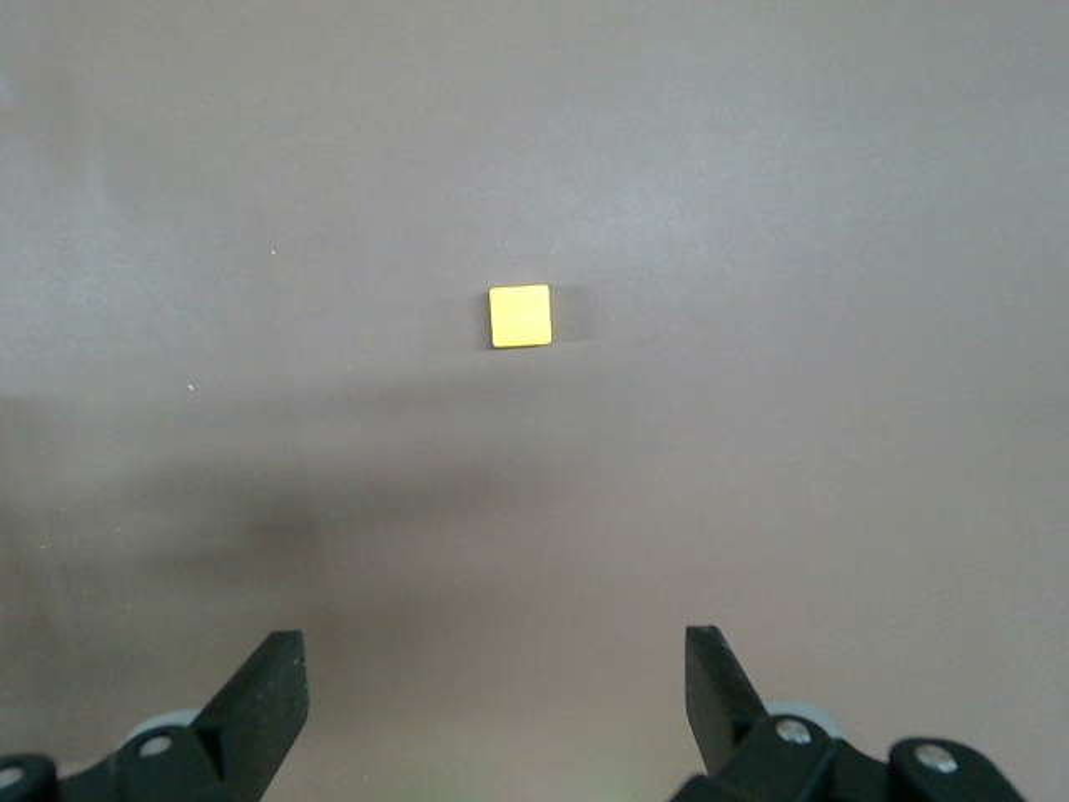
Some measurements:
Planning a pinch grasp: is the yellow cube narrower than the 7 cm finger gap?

yes

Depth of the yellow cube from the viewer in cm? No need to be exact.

55 cm

